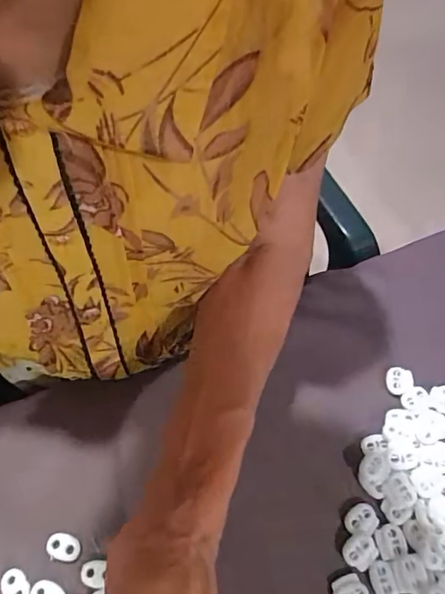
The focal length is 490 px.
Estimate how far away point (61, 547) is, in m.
0.320
